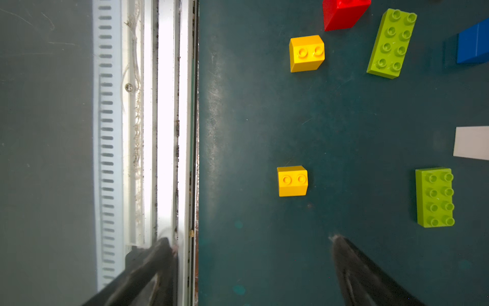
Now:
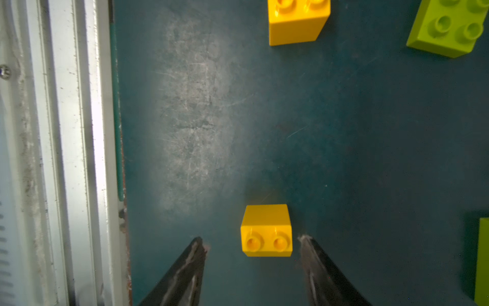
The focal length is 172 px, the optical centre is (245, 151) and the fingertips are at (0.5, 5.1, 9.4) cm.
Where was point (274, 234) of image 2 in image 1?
[298, 174]
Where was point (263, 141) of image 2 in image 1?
[287, 127]
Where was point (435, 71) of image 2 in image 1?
[383, 85]
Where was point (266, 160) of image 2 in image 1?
[288, 138]
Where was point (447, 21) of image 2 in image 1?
[384, 61]
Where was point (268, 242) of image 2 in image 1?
[294, 179]
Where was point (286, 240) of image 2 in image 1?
[304, 175]
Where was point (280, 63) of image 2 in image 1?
[296, 82]
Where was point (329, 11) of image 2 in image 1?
[324, 57]
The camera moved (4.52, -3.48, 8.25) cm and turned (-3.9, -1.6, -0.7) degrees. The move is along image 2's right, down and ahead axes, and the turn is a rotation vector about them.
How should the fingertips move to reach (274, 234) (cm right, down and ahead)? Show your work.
Match in image 1: (298, 174)
Lens distortion: small
Corrected for the turn = (298, 174) rotated by (3.9, 1.6, 0.7) degrees = (303, 163)
Shift in y = 163 - 234 = -71 px
Pixels from centre = 163 - 151 = 12 px
Depth = (focal length × move down - pixels from centre × move ahead) / shift = (172 × (-3.48) - 12 × 8.25) / (-71) = (-598.56 - 99) / (-71) = -697.56 / (-71) = 9.8 cm
Right of the camera ≈ 1.7 cm
Down from the camera ≈ 4.4 cm
From the fingertips = (right, down, depth) - fingertips = (1.7, 4.4, 9.8) - (0.5, 5.1, 9.4) = (1.2, -0.7, 0.4) cm
Between the fingers? maybe
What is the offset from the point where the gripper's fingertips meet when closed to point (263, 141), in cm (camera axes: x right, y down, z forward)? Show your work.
Match in image 1: (287, 127)
Lens distortion: small
Corrected for the turn = (287, 127) rotated by (3.9, 1.6, 0.7) degrees = (293, 115)
Shift in x = 293 - 263 = 30 px
Pixels from centre = 293 - 245 = 48 px
Depth = (focal length × move right - pixels from centre × move ahead) / shift = (172 × 4.52 - 48 × 8.25) / 30 = (777.44 - 396) / 30 = 381.44 / 30 = 12.7 cm
Right of the camera = (x - centre x) × depth / focal length = (263 - 245) × 12.7 / 172 = 1.3 cm
Down from the camera = (y - centre y) × depth / focal length = (141 - 151) × 12.7 / 172 = -0.7 cm
From the fingertips = (right, down, depth) - fingertips = (1.3, -0.7, 12.7) - (0.5, 5.1, 9.4) = (0.8, -5.8, 3.3) cm
Between the fingers? no
